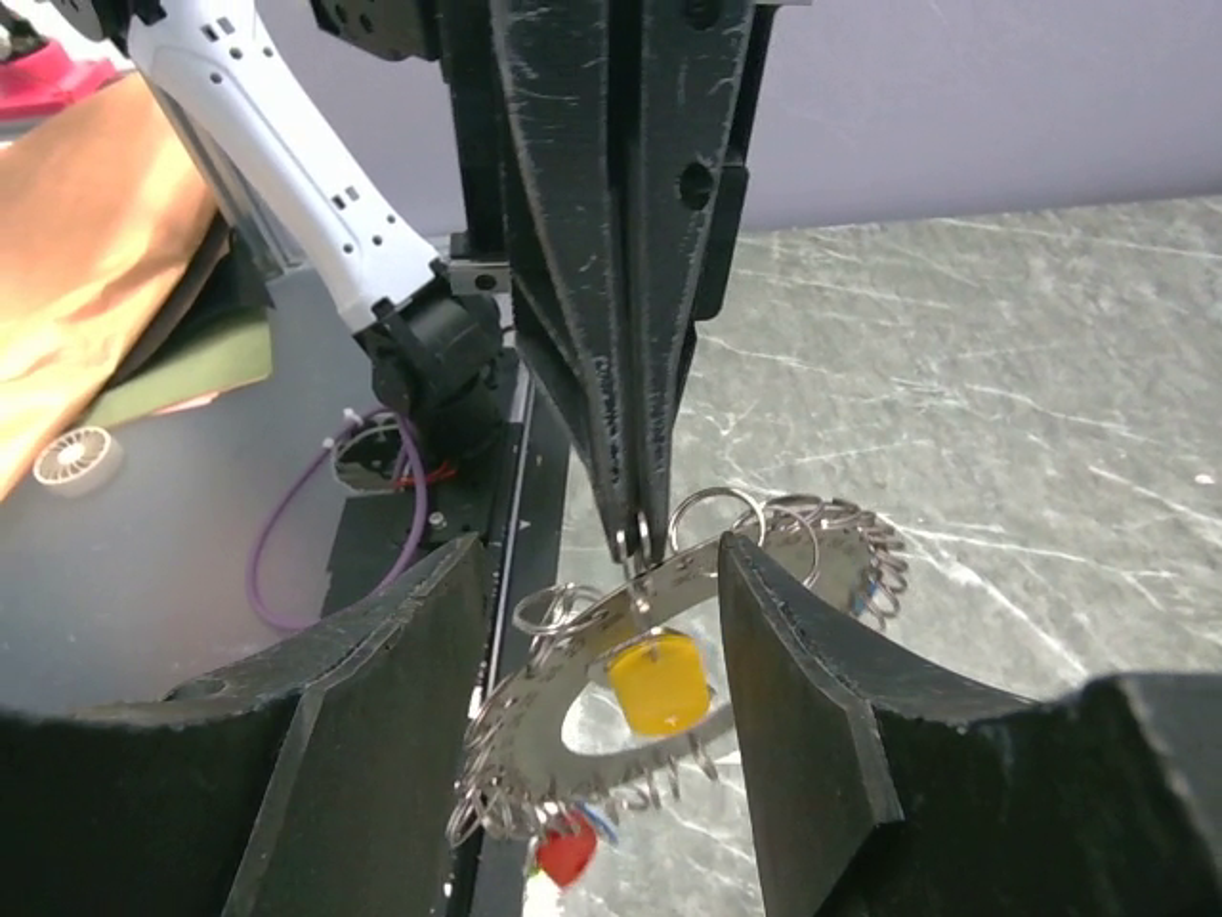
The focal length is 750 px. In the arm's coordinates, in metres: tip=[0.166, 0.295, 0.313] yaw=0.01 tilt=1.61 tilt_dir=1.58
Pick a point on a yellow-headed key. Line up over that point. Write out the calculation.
Yellow-headed key: pixel (661, 684)
Going straight down, the gripper lands at: (617, 627)
Gap right in the picture ≈ 0.010 m
Gap up in the picture ≈ -0.009 m
Picture right, in the arm's axes = (cos(yaw), sin(yaw)) = (cos(0.01), sin(0.01)) = (1.000, 0.010)
Picture up, in the arm's axes = (-sin(yaw), cos(yaw)) = (-0.010, 1.000)
Move = gap right · picture right + gap up · picture up = 0.010 · (1.000, 0.010) + (-0.009) · (-0.010, 1.000) = (0.010, -0.009) m
New position = tip + move = (0.166, 0.295) + (0.010, -0.009) = (0.176, 0.286) m
Distance to move = √(0.010² + (-0.009)²) = 0.013 m
Lined up before the move (within 0.02 m)? 0.013 < 0.02, so yes
